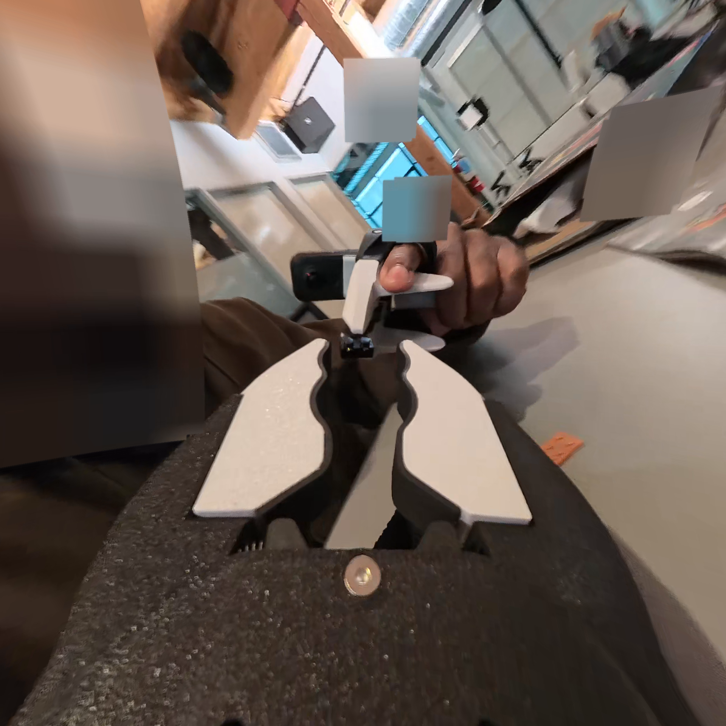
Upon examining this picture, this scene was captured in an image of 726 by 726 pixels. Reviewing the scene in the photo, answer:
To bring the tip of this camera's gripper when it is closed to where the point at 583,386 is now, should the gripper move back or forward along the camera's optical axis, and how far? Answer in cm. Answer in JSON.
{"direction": "forward", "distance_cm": 5.5}

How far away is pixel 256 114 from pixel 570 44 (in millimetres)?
4533

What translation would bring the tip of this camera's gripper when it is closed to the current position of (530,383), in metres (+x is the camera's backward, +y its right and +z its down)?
(-0.095, 0.132, 0.025)

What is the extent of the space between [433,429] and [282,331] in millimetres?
377

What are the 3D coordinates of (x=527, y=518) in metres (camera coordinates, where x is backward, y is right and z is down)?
(-0.063, 0.034, 0.032)

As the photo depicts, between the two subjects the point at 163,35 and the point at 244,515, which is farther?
the point at 163,35

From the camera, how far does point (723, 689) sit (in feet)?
0.27

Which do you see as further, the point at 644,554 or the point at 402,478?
the point at 644,554

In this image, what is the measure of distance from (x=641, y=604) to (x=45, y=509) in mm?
335

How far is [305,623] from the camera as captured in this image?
4.5 cm

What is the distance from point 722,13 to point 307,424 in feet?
17.89

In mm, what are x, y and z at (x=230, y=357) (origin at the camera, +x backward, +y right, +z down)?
(-366, -160, -7)

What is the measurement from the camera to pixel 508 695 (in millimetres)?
39

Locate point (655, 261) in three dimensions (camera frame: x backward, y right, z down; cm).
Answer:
(-24.4, 23.4, -8.1)

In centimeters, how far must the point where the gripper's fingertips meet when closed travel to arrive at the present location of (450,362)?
26.8

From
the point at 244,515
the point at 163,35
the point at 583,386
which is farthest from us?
the point at 163,35

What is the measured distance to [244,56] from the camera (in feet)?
8.95

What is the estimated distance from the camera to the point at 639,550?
0.12 metres

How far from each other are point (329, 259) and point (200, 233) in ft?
9.21

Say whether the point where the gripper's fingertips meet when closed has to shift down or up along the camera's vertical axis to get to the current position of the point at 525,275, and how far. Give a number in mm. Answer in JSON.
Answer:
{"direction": "up", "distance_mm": 52}

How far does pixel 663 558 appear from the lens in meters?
0.11

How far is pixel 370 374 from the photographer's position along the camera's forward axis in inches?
17.31

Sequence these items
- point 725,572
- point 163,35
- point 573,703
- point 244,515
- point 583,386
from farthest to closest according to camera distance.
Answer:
point 163,35 → point 583,386 → point 725,572 → point 244,515 → point 573,703

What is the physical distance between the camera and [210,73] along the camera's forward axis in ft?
8.76

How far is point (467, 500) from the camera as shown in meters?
0.07

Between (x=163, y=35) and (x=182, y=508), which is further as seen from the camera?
(x=163, y=35)

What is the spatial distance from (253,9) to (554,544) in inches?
155.54
